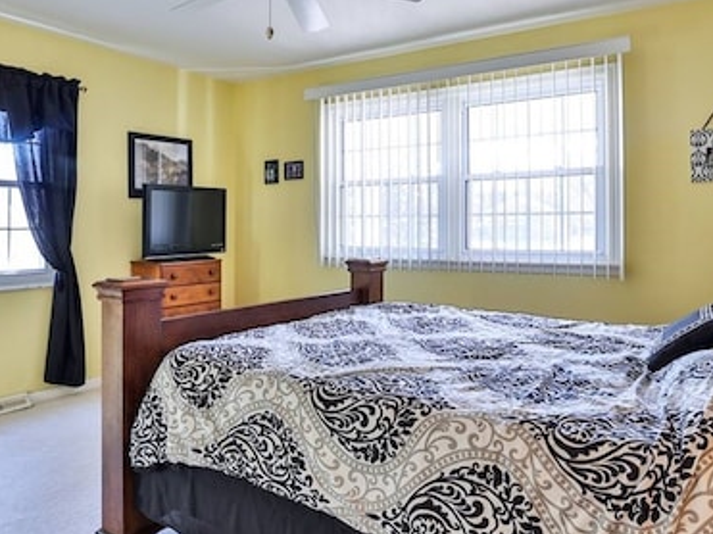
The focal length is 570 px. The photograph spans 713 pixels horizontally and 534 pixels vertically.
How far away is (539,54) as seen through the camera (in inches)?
147

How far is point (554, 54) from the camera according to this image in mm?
3673

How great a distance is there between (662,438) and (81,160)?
13.7 feet

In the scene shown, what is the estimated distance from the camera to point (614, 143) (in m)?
3.57

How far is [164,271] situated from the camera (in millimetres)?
4362

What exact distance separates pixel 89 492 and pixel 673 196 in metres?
3.59

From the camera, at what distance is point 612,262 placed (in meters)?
3.64

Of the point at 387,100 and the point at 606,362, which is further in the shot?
the point at 387,100

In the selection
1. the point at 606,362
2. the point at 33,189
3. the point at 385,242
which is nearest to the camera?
the point at 606,362

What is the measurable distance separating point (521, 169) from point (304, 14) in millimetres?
1943

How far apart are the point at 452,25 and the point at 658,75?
1.37 m

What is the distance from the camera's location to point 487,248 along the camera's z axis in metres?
4.11

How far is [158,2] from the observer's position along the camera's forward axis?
338 centimetres

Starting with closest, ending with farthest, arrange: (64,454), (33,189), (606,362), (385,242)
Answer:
(606,362) < (64,454) < (33,189) < (385,242)

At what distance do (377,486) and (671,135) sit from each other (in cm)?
305

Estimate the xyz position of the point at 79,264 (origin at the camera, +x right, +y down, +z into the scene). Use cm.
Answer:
(-204, -3, 424)

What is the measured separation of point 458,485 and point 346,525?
40 cm

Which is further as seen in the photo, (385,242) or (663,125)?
(385,242)

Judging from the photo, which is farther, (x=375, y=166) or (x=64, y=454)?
(x=375, y=166)

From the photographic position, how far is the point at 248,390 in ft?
5.98

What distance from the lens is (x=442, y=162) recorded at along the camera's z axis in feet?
13.9

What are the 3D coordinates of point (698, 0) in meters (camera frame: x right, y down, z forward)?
(2.08, -1.62, 3.29)

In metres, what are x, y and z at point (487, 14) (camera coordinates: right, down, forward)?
(0.86, -1.67, 3.59)
